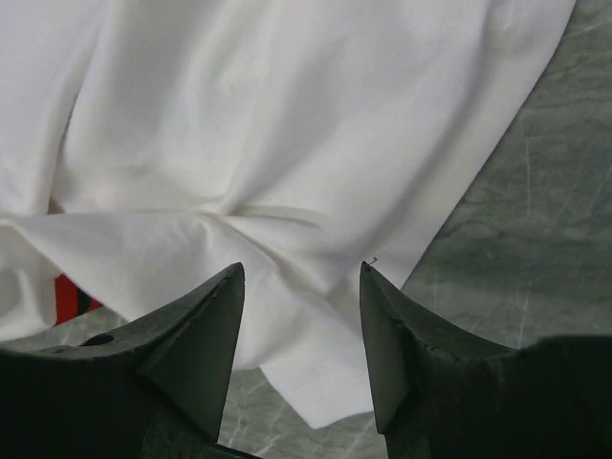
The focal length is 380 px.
The spot at pixel (464, 353): less than 1 inch from camera? Reply YES or NO. Answer: NO
The spot at pixel (425, 256): less than 5 inches from camera? Reply YES or NO. Answer: NO
The spot at pixel (32, 89): less than 6.7 inches from camera? Reply YES or NO. Answer: NO
The spot at pixel (131, 23): less than 4 inches from camera? Reply YES or NO. Answer: NO
The spot at pixel (176, 140): less than 17 inches from camera? Reply YES or NO. Answer: YES
